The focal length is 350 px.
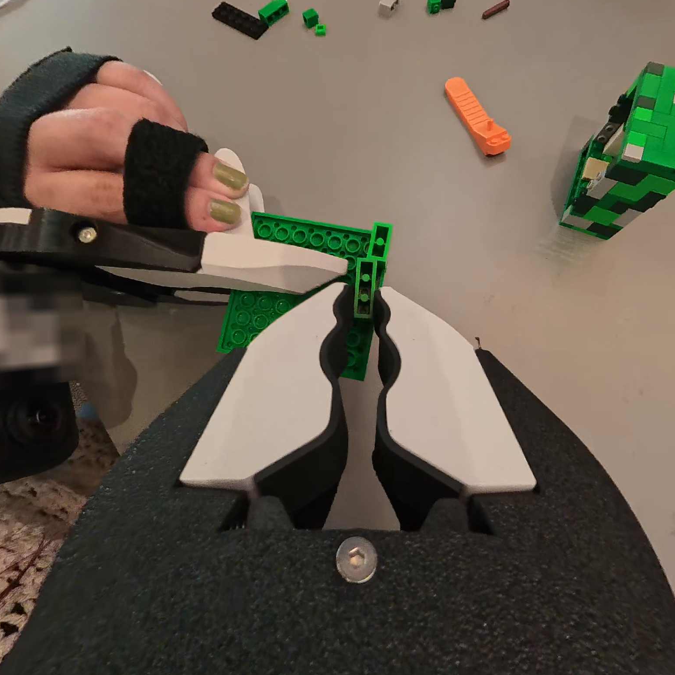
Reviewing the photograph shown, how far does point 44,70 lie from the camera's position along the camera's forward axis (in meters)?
0.147

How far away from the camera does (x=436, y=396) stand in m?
0.080

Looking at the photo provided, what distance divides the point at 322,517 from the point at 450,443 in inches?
6.08

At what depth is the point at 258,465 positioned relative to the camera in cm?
6.8

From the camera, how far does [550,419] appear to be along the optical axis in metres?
0.074

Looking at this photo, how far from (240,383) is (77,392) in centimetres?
20.0

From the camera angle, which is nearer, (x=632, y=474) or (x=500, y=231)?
(x=632, y=474)

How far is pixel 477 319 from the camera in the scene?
213 millimetres

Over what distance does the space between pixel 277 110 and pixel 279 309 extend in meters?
0.194

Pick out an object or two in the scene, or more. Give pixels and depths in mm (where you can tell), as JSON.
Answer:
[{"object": "green plate", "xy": [304, 242]}, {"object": "narrow green brick", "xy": [365, 288]}, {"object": "finished green block", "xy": [640, 152], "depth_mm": 156}, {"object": "counter", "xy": [577, 396], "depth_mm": 197}]

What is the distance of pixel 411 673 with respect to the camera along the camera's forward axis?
0.137 feet

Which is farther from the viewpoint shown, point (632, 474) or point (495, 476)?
point (632, 474)

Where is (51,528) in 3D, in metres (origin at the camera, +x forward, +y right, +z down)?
(0.177, -0.129, 0.086)

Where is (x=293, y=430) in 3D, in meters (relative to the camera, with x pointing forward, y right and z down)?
(0.074, -0.008, 0.019)

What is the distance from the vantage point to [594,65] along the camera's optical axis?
24.1cm

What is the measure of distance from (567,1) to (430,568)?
1.338 ft

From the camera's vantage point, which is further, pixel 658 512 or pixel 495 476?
pixel 658 512

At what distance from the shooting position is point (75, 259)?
0.126 m
